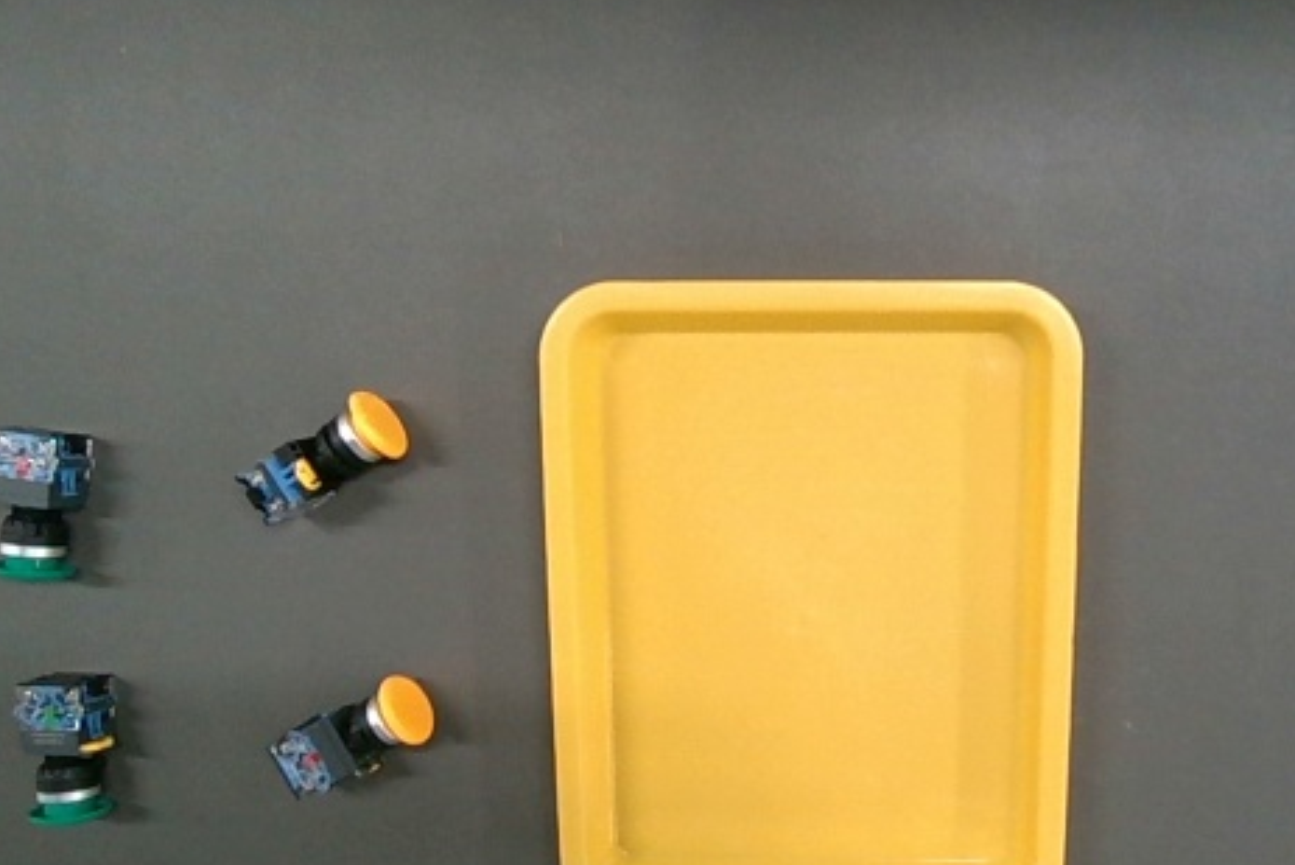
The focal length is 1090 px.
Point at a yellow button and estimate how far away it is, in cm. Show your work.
Location: (378, 424)
Edge pixels: (349, 397), (404, 452)
Size in pixels = √((404 - 349)² + (452 - 397)²) = 78 px
Real size ≈ 3.8 cm
Depth = focal length · real size / size in pixels = 1090 · 3.8 / 78 = 53.1 cm
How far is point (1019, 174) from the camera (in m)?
0.542
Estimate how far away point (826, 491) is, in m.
0.568
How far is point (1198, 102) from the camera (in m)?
0.534
